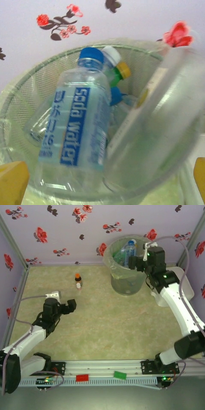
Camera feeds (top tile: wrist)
what depth is the bin @ (8, 111) at
Roughly is fine. Reply in plain English.
Around 228 mm.
Range to point (183, 59)? Roughly is fine. Reply in plain English.
Close to 161 mm.
What is the distance between the camera and point (69, 11)? Roughly is fine. Reply in plain English.
Maybe 358 mm.
How far back from the lens is point (9, 74)? Roughly is fine. Reply in plain English.
It's about 509 mm away.
Distance from camera to point (17, 150): does it exceed 90 mm? Reply YES or NO.
YES
How far off is point (119, 170) from whoever took this picture? Roughly is fine. Reply in plain English.
It's about 186 mm away.
Pick the nearer of point (97, 158) and point (32, 121). Reply in plain English.
That would be point (97, 158).
Please determine how far apart the bin @ (8, 111) and point (9, 74) are. Roughly is fine. Reply in plain English.
Looks like 334 mm.
